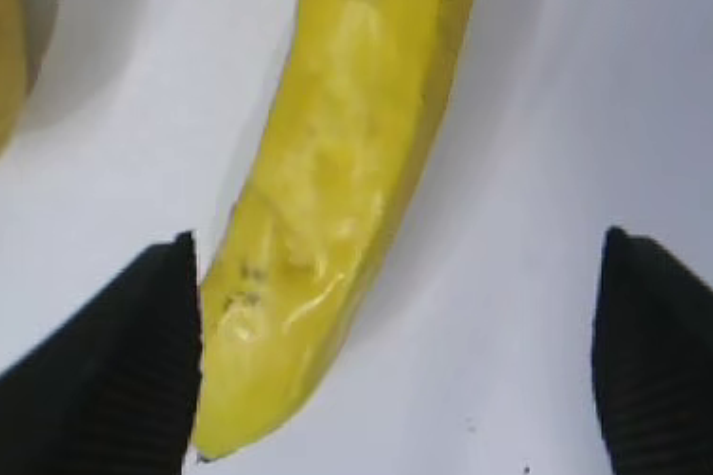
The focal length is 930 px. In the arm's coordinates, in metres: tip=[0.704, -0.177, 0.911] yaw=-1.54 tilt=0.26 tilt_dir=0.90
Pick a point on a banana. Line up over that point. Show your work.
Banana: at (362, 27)
Spot straight below the gripper: (466, 117)
Gap right in the picture ≈ -0.016 m
Gap up in the picture ≈ 0.027 m
Picture right, in the arm's axes = (cos(yaw), sin(yaw)) = (cos(-1.54), sin(-1.54)) = (0.031, -1.000)
Picture up, in the arm's axes = (-sin(yaw), cos(yaw)) = (1.000, 0.031)
Move = gap right × picture right + gap up × picture up = -0.016 × (0.031, -1.000) + 0.027 × (1.000, 0.031) = (0.027, 0.017) m
Goal = tip + move = (0.704, -0.177) + (0.027, 0.017) = (0.731, -0.160) m
Length of the move = √(0.027² + 0.017²) = 0.032 m
Already lined up (within 0.02 m)? 0.032 ≥ 0.02, so no
